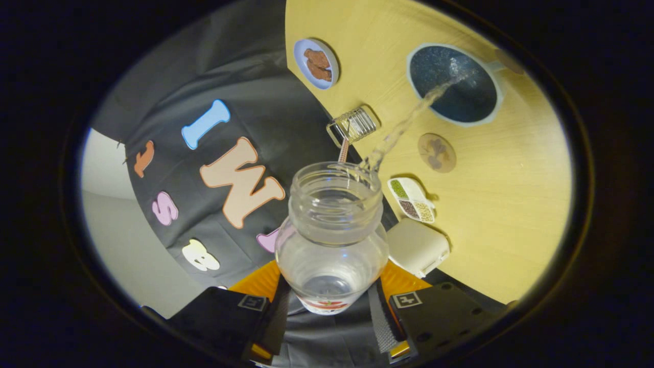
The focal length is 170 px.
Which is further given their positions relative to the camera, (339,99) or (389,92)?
(339,99)

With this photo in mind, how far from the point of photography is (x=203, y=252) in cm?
66.9

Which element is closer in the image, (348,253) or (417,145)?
(348,253)

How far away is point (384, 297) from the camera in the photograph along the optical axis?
0.072 m

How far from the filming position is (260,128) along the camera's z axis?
629 mm

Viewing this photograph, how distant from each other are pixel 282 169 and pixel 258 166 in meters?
0.109

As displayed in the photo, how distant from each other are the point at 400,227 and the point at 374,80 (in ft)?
1.462

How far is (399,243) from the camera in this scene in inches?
15.88

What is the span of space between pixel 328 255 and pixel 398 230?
439 mm

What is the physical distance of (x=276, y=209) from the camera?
27.17 inches

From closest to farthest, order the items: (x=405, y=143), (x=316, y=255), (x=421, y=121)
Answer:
1. (x=316, y=255)
2. (x=421, y=121)
3. (x=405, y=143)

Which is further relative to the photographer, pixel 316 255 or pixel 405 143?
pixel 405 143

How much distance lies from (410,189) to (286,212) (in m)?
0.515

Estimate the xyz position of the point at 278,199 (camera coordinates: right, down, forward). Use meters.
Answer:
(-0.226, 0.040, 0.685)

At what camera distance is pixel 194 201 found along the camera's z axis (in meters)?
0.632

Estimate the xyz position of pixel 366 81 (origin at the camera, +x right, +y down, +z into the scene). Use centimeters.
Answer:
(7.0, -25.4, 26.2)

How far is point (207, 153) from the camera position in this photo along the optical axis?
0.611 meters

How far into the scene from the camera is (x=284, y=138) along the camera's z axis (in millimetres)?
651

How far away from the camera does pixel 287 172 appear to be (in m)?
0.675

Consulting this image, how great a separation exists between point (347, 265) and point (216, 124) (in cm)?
85.5

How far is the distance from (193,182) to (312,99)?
72.6 centimetres

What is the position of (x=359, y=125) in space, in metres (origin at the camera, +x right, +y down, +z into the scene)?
(0.060, -0.162, 0.334)

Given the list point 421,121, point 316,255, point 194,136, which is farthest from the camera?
point 194,136
